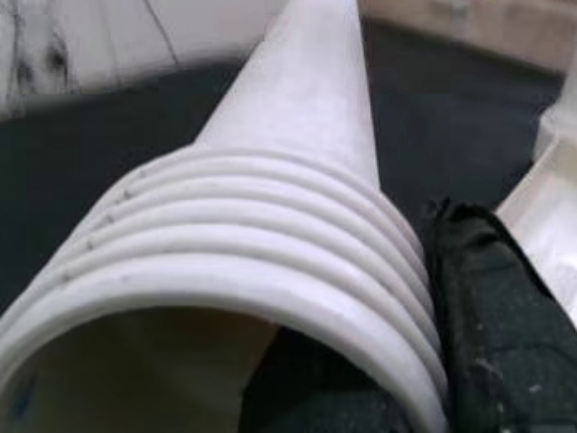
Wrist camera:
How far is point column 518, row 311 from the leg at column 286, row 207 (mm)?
Roughly 26 mm.
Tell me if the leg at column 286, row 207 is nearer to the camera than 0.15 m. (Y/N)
Y.
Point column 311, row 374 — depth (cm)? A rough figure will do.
Roughly 6 cm.
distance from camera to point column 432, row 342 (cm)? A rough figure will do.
Roughly 7 cm.
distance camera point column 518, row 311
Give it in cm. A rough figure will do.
Roughly 7 cm.
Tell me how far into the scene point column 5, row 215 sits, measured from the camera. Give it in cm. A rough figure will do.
Roughly 37 cm.
